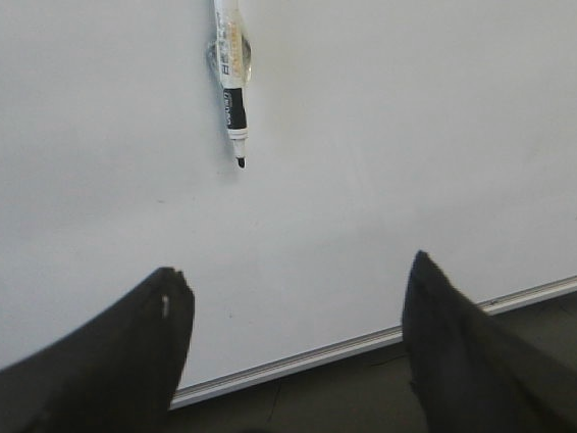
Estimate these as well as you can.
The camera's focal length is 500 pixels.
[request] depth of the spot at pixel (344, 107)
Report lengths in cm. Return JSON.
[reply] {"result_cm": 38}
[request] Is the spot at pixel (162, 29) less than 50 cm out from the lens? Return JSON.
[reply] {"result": true}
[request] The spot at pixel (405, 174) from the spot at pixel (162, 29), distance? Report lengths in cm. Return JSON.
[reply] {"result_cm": 22}
